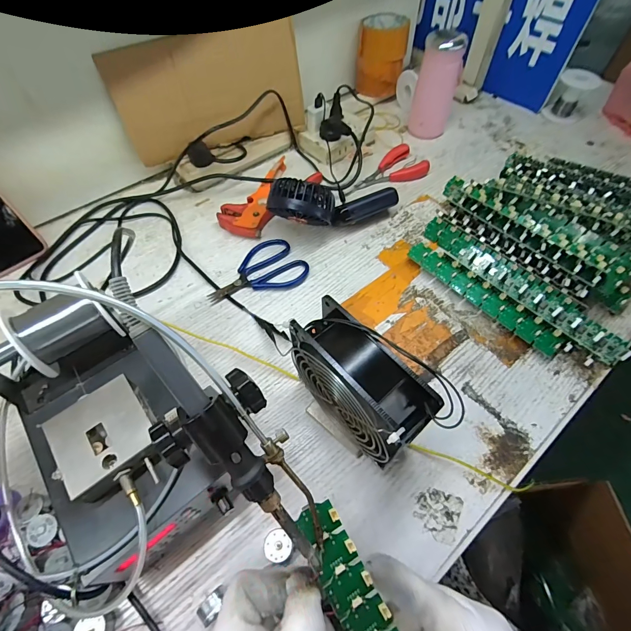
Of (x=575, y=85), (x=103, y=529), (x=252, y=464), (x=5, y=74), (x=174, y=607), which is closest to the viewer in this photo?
(x=252, y=464)

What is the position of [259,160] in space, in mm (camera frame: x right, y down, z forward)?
(-91, -251, 568)

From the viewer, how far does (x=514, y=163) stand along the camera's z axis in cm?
46.9

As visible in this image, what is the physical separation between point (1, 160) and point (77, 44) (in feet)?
0.555

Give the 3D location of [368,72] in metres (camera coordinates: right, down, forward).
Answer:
(0.093, -0.430, 0.620)

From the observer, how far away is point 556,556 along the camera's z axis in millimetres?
725

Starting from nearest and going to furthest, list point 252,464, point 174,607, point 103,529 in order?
point 252,464, point 103,529, point 174,607

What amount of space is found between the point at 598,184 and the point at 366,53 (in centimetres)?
42.8

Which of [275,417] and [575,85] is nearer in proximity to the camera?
[275,417]

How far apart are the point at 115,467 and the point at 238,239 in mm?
321

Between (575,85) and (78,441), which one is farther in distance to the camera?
(575,85)

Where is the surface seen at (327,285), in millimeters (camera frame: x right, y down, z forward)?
(16, -37, 439)

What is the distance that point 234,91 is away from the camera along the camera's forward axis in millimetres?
510

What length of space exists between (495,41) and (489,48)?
12mm

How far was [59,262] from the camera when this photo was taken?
46.2 centimetres

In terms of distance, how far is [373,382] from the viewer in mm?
265

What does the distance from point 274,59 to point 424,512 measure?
1.930ft

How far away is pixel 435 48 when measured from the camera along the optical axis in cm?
51.1

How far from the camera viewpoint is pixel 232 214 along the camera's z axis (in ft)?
1.596

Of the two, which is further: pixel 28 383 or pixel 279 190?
pixel 279 190

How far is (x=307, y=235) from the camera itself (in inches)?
19.13

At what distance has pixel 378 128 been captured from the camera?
61.0 centimetres

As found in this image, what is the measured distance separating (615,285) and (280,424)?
38.8 cm
